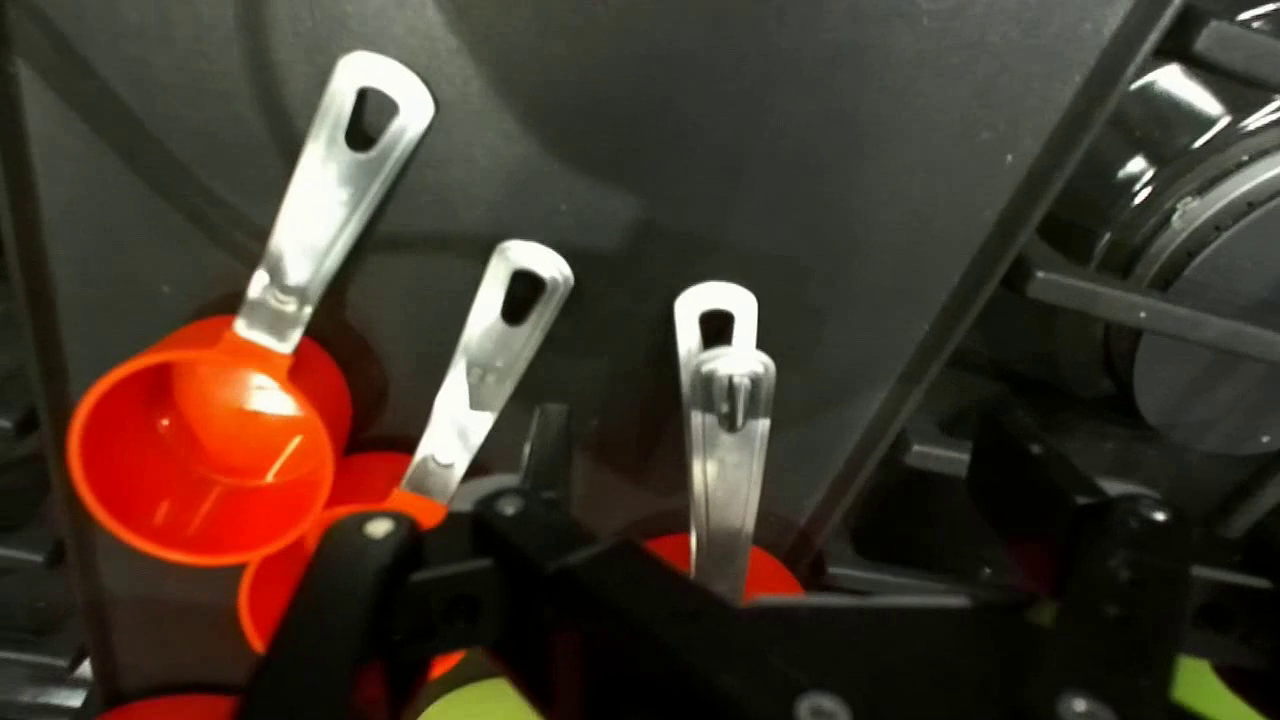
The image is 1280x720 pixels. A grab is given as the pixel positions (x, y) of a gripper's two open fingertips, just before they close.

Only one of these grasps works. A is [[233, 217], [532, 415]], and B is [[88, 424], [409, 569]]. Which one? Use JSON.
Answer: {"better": "A", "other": "slips"}

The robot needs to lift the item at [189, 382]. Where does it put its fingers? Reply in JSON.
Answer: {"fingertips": [[142, 287], [480, 467]]}

